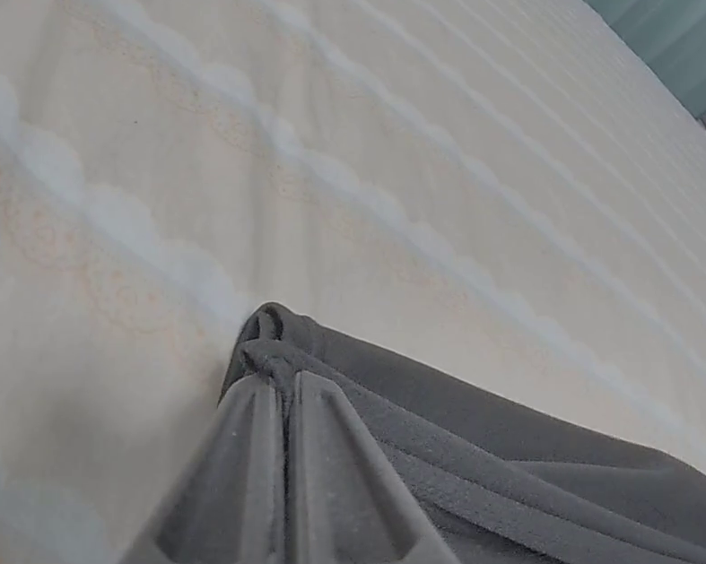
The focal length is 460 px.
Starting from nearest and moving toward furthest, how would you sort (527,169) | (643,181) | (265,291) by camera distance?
(265,291) < (527,169) < (643,181)

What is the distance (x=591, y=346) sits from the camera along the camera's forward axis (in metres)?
0.260

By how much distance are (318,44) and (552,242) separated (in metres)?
0.184

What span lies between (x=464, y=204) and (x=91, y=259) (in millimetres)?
183

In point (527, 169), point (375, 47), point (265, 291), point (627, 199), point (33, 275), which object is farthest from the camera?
point (627, 199)

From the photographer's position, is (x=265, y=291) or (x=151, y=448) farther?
(x=265, y=291)

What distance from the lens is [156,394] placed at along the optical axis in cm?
12.0

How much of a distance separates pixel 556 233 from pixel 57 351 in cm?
27.8

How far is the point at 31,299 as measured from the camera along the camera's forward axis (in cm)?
10.6

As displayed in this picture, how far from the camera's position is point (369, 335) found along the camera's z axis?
0.170 metres

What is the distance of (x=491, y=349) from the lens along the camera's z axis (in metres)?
0.208

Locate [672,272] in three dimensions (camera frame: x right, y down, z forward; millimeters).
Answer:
(296, 6, 400)

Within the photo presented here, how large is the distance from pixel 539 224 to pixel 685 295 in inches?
9.12

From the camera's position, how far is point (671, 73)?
1389mm

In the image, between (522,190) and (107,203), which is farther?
(522,190)

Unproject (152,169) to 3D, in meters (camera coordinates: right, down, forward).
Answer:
(-0.065, -0.035, 0.140)

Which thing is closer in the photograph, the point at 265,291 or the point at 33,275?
the point at 33,275

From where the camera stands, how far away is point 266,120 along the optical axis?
0.591 ft

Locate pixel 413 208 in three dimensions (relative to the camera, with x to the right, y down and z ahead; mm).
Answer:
(28, -33, 215)

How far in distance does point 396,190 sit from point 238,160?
79 millimetres

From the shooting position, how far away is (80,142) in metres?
0.126

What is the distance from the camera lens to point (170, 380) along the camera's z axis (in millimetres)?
124

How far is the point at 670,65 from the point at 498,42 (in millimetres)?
1467
